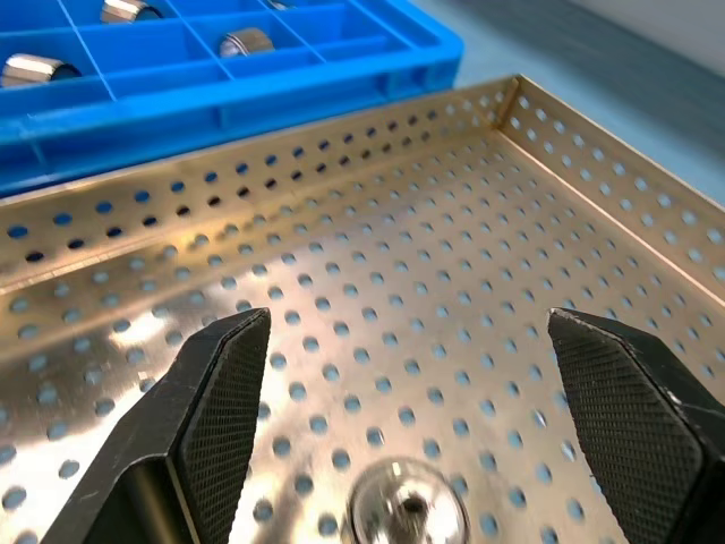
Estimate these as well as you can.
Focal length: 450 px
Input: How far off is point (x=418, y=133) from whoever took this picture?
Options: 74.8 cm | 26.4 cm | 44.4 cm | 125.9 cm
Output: 26.4 cm
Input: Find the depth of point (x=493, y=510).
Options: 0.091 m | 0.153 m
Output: 0.153 m
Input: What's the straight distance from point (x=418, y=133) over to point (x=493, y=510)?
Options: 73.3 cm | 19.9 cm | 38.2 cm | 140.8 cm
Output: 19.9 cm
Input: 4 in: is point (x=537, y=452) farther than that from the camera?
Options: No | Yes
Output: Yes
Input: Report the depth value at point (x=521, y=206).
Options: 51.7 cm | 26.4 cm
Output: 26.4 cm
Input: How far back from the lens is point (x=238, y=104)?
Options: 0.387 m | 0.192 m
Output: 0.192 m
